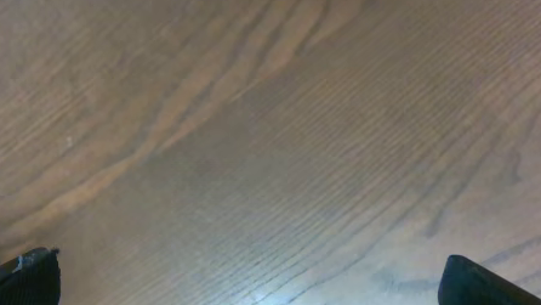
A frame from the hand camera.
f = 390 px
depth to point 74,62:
33.9cm
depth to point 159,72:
33.4cm
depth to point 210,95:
33.2cm
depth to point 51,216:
34.4cm
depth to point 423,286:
32.5cm
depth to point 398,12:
32.1cm
